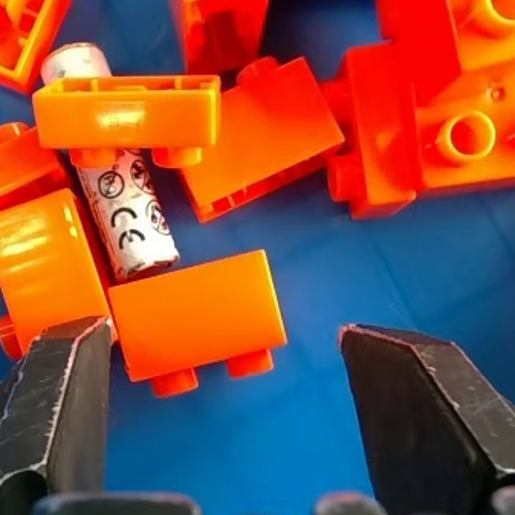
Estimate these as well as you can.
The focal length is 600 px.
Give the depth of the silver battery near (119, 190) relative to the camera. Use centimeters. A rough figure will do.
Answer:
11 cm
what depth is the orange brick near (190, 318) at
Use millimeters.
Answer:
110 mm
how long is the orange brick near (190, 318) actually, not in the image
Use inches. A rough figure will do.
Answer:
1 in
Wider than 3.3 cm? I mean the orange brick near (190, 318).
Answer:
no
